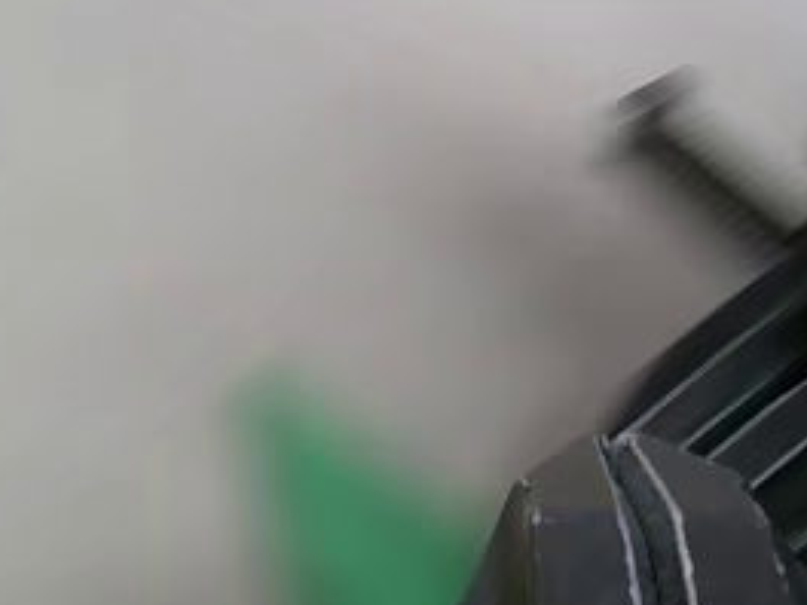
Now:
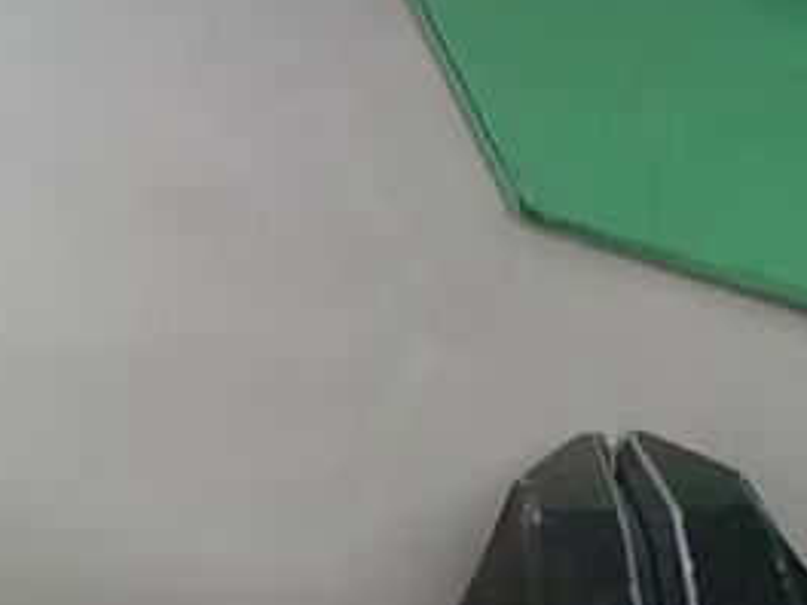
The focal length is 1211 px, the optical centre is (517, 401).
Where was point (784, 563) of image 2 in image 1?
on the gripper
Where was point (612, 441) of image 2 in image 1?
moved
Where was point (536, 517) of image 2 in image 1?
on the gripper
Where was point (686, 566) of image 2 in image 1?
on the gripper
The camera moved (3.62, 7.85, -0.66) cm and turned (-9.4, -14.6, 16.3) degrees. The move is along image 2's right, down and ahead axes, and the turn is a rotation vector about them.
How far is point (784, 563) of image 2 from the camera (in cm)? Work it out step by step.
In image 1: it moves with the camera, so can't triangulate
Estimated depth ~ 7.4 cm
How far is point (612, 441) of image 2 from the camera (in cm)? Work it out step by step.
In image 1: it moved, so can't triangulate
Estimated depth ~ 10.2 cm
